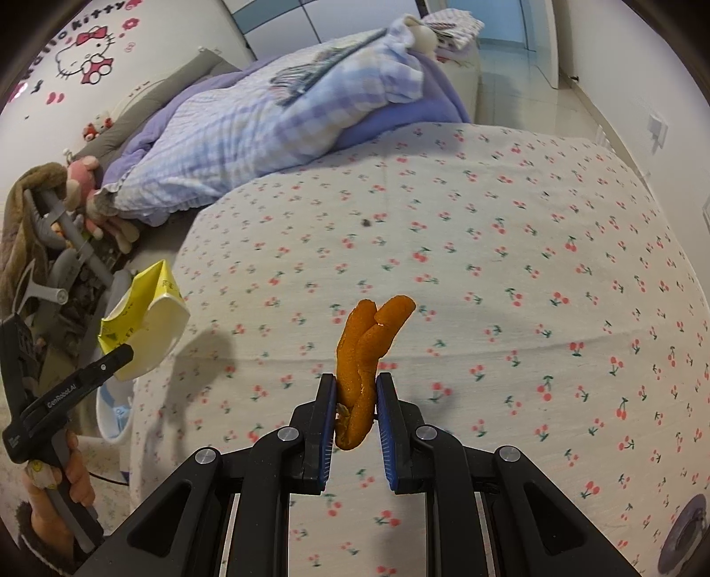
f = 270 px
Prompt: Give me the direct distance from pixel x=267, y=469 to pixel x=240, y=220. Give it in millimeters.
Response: 379 mm.

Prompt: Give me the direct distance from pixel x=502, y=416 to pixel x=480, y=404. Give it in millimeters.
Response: 19 mm.

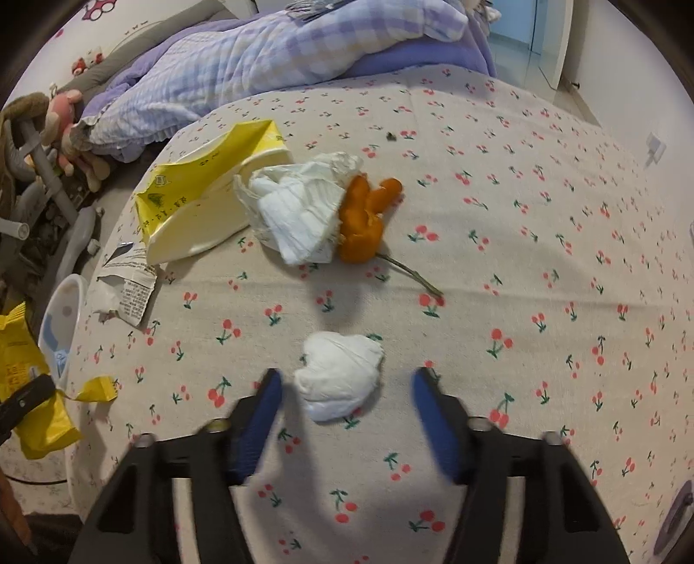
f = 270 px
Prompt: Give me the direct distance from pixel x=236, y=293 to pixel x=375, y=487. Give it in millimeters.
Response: 133 mm.

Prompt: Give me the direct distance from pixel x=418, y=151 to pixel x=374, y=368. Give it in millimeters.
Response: 171 mm.

